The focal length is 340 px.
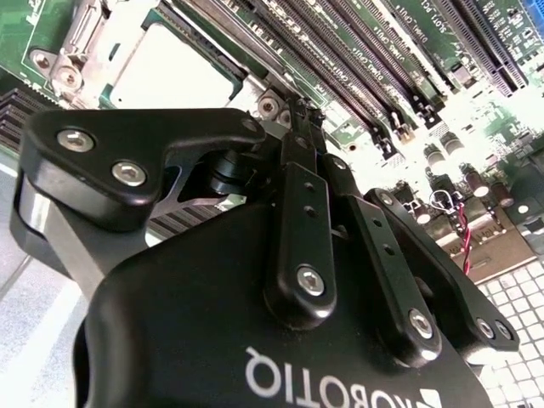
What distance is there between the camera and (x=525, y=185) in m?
0.163

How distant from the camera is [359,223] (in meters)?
0.100

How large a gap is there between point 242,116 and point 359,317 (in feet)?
0.265

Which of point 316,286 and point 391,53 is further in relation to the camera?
point 391,53

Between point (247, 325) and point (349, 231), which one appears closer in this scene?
point (247, 325)

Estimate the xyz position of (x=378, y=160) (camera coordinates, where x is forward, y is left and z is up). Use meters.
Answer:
(0.163, -0.052, 0.021)

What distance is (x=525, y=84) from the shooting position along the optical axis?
0.127 metres

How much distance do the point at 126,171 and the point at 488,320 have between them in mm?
106

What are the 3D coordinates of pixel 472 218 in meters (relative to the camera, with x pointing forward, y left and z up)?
(0.168, -0.102, -0.008)

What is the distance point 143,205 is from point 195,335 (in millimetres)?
32

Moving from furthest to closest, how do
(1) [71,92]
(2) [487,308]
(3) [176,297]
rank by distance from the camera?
(1) [71,92]
(2) [487,308]
(3) [176,297]

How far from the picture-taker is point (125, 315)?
0.183ft

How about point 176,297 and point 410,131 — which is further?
point 410,131

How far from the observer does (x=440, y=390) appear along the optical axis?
0.074 metres

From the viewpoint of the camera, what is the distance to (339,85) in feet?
0.455

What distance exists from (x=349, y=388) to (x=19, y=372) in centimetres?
13.6

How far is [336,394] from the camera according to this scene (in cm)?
6.1

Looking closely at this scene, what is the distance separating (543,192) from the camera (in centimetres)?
15.8

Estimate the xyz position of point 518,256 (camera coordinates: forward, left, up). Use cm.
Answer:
(15.5, -11.6, -2.5)

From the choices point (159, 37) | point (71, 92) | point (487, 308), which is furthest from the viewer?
point (71, 92)

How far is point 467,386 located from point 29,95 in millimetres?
192

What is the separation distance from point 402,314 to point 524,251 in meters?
0.119

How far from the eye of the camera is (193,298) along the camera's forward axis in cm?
6.3
